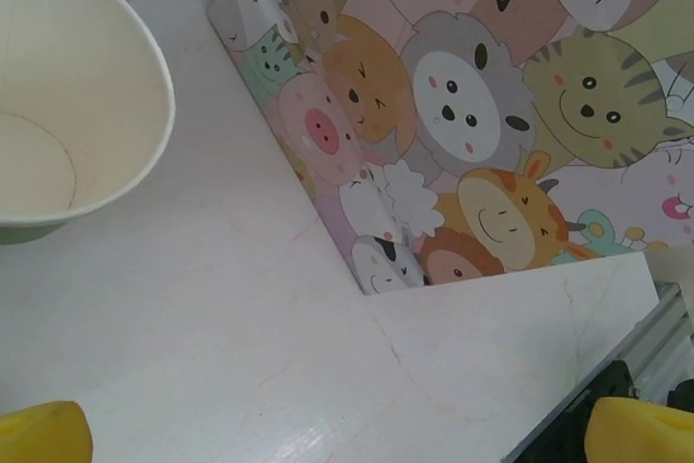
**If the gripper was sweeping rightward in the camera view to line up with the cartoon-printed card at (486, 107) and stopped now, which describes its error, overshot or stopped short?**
stopped short

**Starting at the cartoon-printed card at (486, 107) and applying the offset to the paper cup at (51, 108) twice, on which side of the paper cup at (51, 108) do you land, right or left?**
left

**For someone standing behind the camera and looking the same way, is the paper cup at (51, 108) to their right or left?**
left

